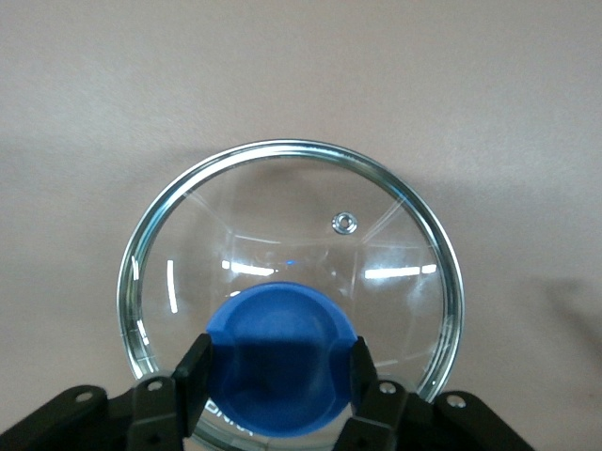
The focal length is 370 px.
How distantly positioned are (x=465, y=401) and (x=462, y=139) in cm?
19.9

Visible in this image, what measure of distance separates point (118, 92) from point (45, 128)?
51mm

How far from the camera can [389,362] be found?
0.879 ft

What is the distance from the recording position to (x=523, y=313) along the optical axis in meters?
0.284

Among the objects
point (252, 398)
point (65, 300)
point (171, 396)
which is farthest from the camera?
point (65, 300)

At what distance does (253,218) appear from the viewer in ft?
0.807

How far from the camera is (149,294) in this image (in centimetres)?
25.0

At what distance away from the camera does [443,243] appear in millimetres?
187

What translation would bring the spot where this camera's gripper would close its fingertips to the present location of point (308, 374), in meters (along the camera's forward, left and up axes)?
(-0.026, -0.012, 0.007)

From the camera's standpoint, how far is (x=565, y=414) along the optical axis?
1.001ft

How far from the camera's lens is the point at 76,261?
243 millimetres

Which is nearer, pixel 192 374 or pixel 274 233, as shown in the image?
pixel 192 374

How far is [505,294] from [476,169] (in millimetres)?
101

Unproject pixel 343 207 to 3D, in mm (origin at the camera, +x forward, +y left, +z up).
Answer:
(251, -27, 15)

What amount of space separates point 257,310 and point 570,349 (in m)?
0.291

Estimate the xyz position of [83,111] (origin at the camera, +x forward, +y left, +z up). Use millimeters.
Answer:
(227, 139, 74)

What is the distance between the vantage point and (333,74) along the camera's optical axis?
23.9 cm

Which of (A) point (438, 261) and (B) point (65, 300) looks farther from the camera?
(B) point (65, 300)

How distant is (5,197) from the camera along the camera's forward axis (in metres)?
0.231

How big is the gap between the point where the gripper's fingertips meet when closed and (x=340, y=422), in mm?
77

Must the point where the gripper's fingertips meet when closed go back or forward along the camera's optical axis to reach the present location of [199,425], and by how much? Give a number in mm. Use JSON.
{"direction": "forward", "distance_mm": 27}

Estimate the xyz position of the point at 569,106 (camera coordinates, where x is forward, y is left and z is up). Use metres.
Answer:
(0.259, -0.191, 0.088)

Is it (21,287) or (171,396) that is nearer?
(171,396)

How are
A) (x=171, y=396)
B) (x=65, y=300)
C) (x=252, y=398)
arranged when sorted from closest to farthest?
(x=171, y=396), (x=252, y=398), (x=65, y=300)

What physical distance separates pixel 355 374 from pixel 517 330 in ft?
0.724

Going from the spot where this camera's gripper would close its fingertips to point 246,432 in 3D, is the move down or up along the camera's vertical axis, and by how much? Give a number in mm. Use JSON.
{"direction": "down", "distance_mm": 49}

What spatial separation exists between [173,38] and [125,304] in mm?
163
